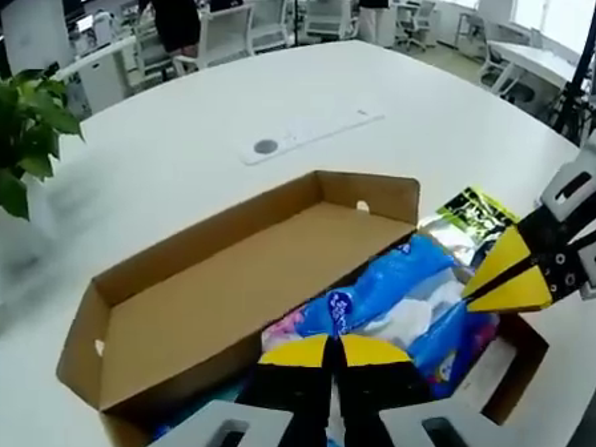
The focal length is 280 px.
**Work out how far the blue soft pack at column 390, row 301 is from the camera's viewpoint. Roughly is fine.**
Estimated at 5 inches.

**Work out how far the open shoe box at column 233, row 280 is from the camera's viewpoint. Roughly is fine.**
Estimated at 9 inches.

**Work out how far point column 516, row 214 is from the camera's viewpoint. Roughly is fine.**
Estimated at 13 inches.

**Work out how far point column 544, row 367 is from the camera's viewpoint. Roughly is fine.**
Estimated at 7 inches.

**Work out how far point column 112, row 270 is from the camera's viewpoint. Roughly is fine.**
Estimated at 10 inches.

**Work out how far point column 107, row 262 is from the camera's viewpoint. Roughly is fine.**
Estimated at 12 inches.

